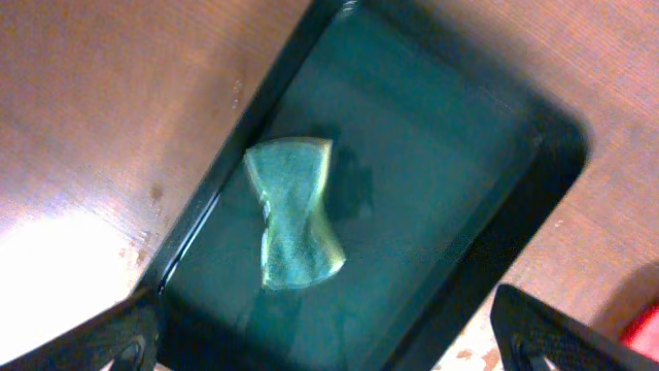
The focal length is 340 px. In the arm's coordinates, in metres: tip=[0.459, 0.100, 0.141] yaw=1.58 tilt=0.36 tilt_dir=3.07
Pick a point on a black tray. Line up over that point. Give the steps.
Black tray: at (458, 155)
Where the gripper would land: (323, 218)
Offset right in the picture ≈ 0.094 m
Offset up in the picture ≈ 0.043 m
Picture right, in the arm's axes = (cos(yaw), sin(yaw)) = (cos(1.58), sin(1.58)) = (-0.009, 1.000)
Picture up, in the arm's axes = (-sin(yaw), cos(yaw)) = (-1.000, -0.009)
Move = offset right × picture right + offset up × picture up = 0.094 × (-0.009, 1.000) + 0.043 × (-1.000, -0.009) = (-0.044, 0.094) m
Target = tip + move = (0.459, 0.100) + (-0.044, 0.094) = (0.415, 0.194) m
Length of the move = √((-0.044)² + 0.094²) = 0.104 m
Lined up before the move (within 0.02 m)? 0.104 ≥ 0.02, so no
